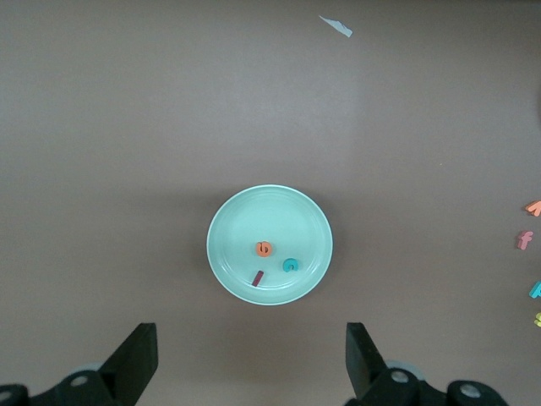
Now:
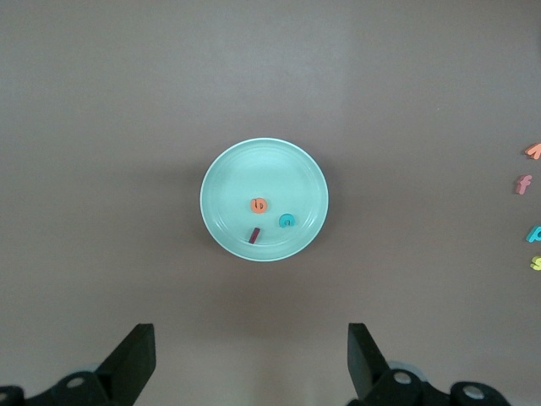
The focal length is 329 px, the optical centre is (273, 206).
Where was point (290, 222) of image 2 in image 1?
[294, 267]
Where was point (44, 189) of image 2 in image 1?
[55, 222]
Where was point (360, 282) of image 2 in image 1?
hidden
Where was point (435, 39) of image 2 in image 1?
[438, 100]
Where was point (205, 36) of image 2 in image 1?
[222, 88]
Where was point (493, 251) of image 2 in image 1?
[495, 305]
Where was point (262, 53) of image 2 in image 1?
[275, 106]
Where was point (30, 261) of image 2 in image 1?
[33, 293]
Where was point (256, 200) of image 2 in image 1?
[261, 244]
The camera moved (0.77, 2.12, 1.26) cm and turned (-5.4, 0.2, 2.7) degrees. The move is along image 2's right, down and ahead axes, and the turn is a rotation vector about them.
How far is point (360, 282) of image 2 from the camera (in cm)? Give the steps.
Same point in image 1: hidden, so can't triangulate
Depth ≈ 57.8 cm
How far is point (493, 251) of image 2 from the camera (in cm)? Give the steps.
Same point in image 1: (495, 305)
Lens distortion: small
Without the rotation = (495, 305) rotated by (5.4, -0.2, -2.7) degrees = (492, 262)
Disparity in y = 262 - 251 = 11 px
Pixels from centre = 262 - 206 = 56 px
Depth = (focal length · move down - pixels from centre · move ahead) / disparity = (329 · 2.12 - 56 · 1.26) / 11 = (697.48 - 70.56) / 11 = 626.92 / 11 = 57.0 cm
